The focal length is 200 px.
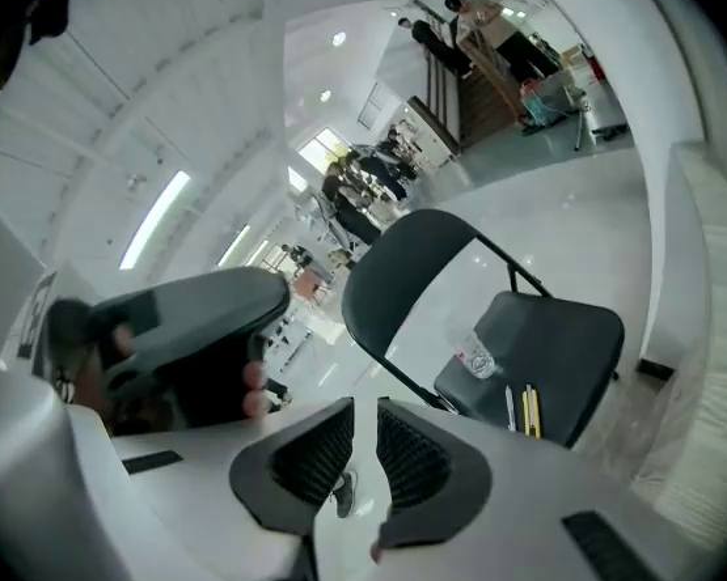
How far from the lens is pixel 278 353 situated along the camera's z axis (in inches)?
141.96

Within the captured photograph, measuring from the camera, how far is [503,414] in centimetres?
33.5

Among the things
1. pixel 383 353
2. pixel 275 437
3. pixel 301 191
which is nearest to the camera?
pixel 275 437

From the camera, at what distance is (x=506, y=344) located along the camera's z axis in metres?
0.441

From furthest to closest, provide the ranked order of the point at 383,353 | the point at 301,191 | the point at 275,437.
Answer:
the point at 301,191, the point at 383,353, the point at 275,437

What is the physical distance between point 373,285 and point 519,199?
1737 mm

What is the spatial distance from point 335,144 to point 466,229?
3.985m

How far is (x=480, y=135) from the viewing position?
2620mm

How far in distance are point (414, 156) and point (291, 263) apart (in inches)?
136.50

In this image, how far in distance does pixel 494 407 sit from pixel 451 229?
459 mm

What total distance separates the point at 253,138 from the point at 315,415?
11.707 ft

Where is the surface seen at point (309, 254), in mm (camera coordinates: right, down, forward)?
(-1165, -785, 4187)

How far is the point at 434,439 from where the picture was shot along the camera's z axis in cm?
5.9

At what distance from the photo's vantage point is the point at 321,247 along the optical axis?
13.795 feet

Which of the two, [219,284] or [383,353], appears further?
[383,353]

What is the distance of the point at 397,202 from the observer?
3.593 m

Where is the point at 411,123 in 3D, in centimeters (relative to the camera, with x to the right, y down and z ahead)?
(92.0, -325.9, 314.6)

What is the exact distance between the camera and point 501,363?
0.422m

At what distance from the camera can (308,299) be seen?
4222 millimetres

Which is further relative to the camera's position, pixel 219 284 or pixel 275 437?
pixel 219 284

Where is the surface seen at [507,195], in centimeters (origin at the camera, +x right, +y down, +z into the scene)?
(131.1, -88.4, 147.5)

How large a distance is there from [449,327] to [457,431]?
354 millimetres

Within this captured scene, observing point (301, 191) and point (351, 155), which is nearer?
point (351, 155)
